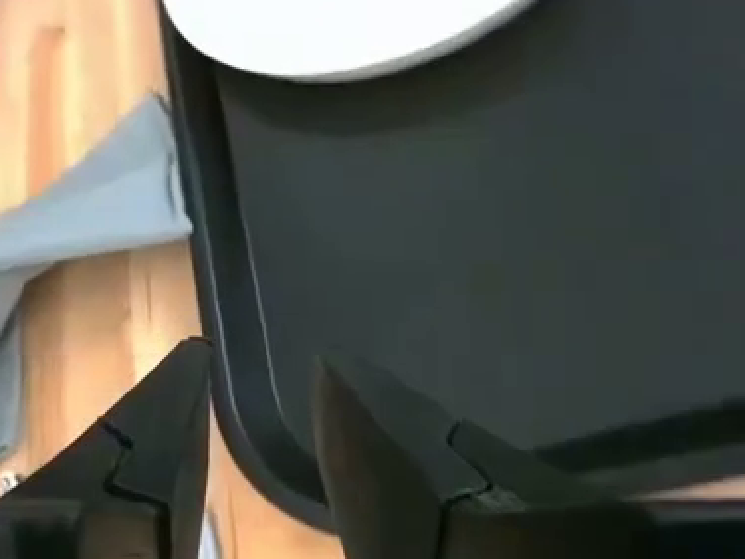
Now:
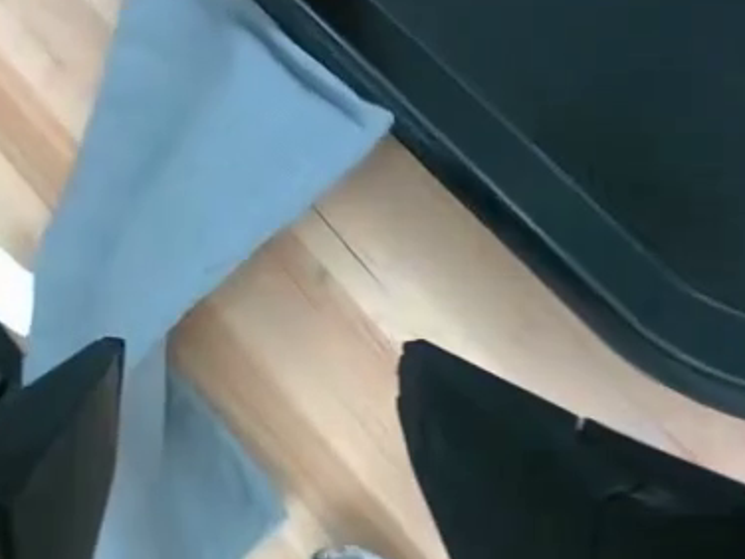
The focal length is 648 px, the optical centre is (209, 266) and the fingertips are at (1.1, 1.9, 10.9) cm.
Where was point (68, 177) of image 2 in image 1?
[44, 184]
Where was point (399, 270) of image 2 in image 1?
[163, 331]
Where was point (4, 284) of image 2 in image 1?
out of view
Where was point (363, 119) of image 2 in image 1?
[177, 221]
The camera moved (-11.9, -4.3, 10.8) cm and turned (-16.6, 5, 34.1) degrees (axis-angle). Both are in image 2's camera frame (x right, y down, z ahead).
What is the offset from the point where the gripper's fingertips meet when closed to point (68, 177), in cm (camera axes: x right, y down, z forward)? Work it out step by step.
Same point in image 1: (44, 184)
Lens distortion: small
Corrected for the turn = (44, 184) rotated by (16.6, -5, -34.1) degrees = (-103, 125)
Disparity in x = -103 - 68 = -171 px
Pixels from centre = -103 - 209 = -312 px
Depth = (focal length * move right - pixels from centre * move ahead) / disparity = (648 * (-11.9) - (-312) * 10.8) / (-171) = (-7711.2 - (-3369.6)) / (-171) = -4341.6 / (-171) = 25.4 cm
Right of the camera = (x - centre x) * depth / focal length = (68 - 209) * 25.4 / 648 = -5.5 cm
Down from the camera = (y - centre y) * depth / focal length = (177 - 266) * 25.4 / 648 = -3.5 cm
From the fingertips = (right, down, depth) - fingertips = (-5.5, -3.5, 25.4) - (1.1, 1.9, 10.9) = (-6.6, -5.4, 14.5) cm
If I closed now, would that point be between the fingertips? no
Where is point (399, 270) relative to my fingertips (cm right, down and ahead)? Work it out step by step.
Same point in image 1: (163, 331)
Lens distortion: small
Corrected for the turn = (163, 331) rotated by (16.6, -5, -34.1) degrees = (98, 184)
Disparity in x = 98 - 399 = -301 px
Pixels from centre = 98 - 209 = -111 px
Depth = (focal length * move right - pixels from centre * move ahead) / disparity = (648 * (-11.9) - (-111) * 10.8) / (-301) = (-7711.2 - (-1198.8)) / (-301) = -6512.4 / (-301) = 21.6 cm
Right of the camera = (x - centre x) * depth / focal length = (399 - 209) * 21.6 / 648 = 6.3 cm
Down from the camera = (y - centre y) * depth / focal length = (270 - 266) * 21.6 / 648 = 0.1 cm
From the fingertips = (right, down, depth) - fingertips = (6.3, 0.1, 21.6) - (1.1, 1.9, 10.9) = (5.2, -1.8, 10.7) cm
If I closed now, would that point be between the fingertips? no
